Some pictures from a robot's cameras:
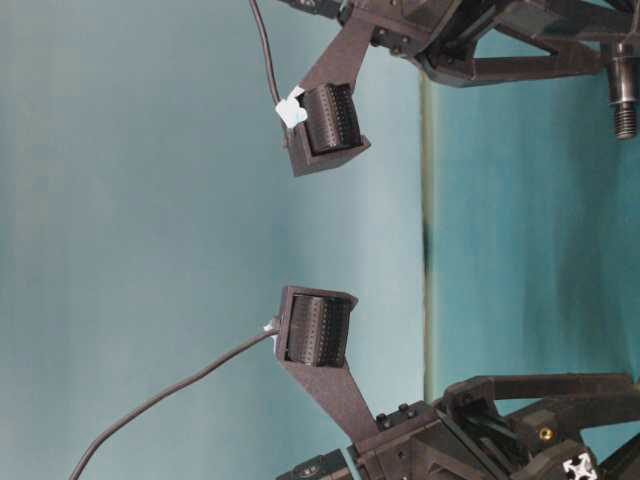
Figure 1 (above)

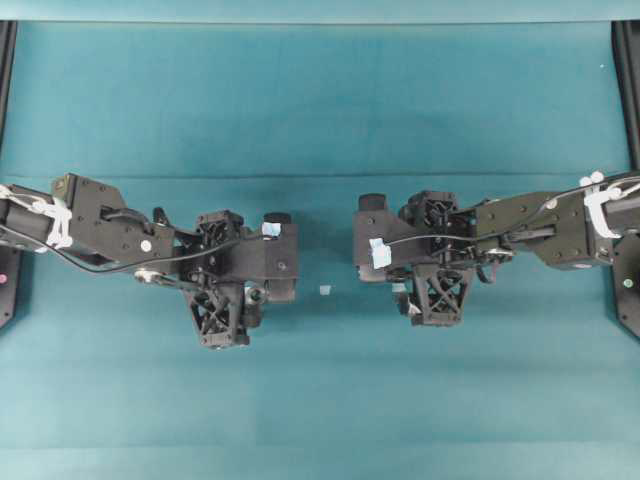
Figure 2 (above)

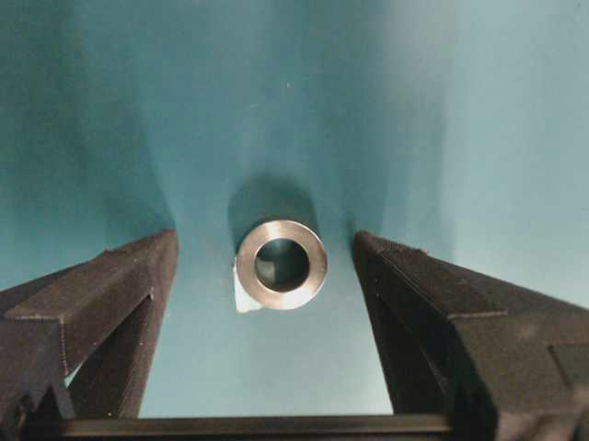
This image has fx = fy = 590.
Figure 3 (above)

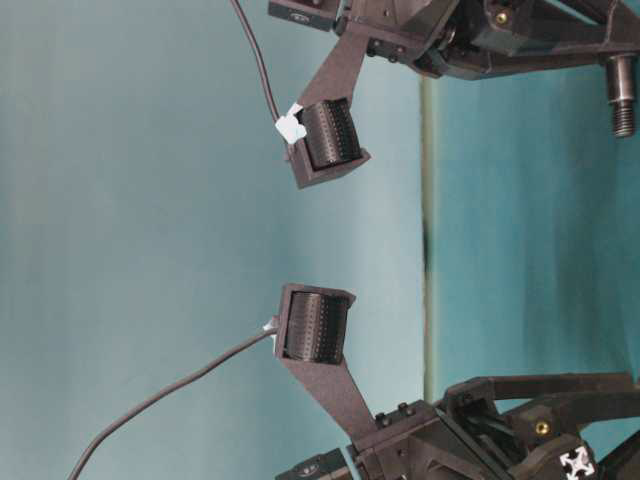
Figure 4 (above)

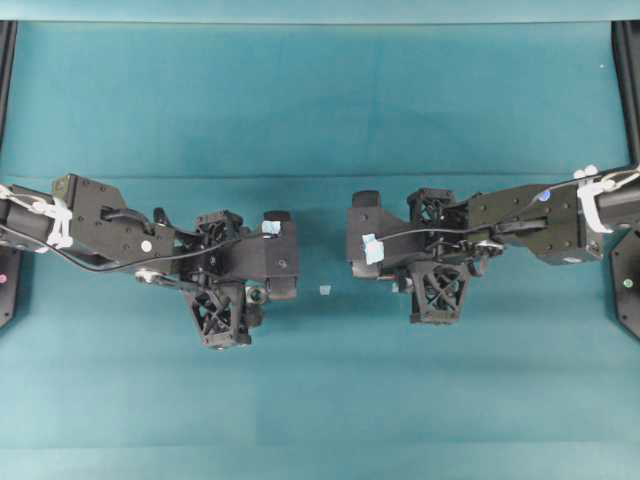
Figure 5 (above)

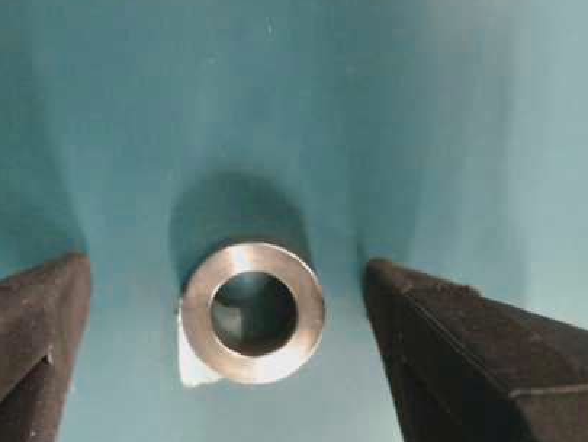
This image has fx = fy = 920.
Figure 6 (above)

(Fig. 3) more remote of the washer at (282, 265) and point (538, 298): the washer at (282, 265)
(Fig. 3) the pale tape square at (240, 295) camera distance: 0.156 m
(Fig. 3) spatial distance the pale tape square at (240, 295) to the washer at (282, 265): 0.014 m
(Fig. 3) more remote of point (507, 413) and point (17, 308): point (17, 308)
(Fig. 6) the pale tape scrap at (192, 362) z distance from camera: 0.156 m
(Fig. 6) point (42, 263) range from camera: 0.150 m
